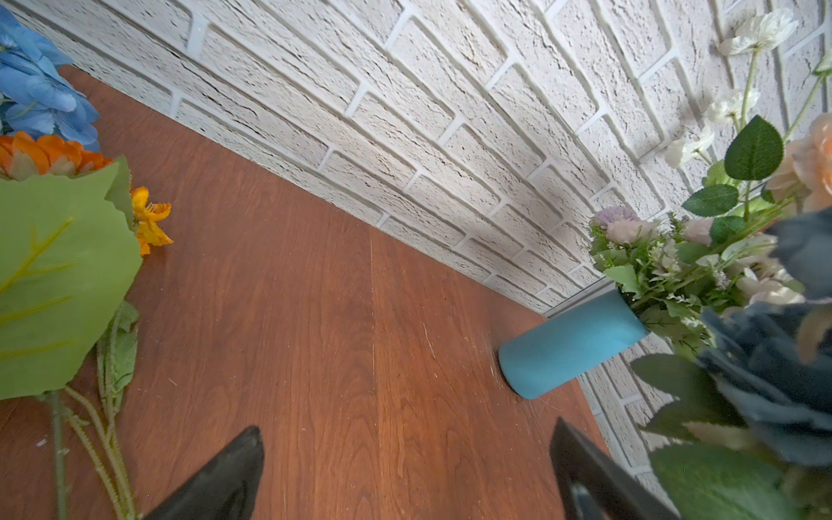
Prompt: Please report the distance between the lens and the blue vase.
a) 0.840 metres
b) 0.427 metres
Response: b

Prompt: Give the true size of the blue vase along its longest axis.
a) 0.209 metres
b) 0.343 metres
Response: a

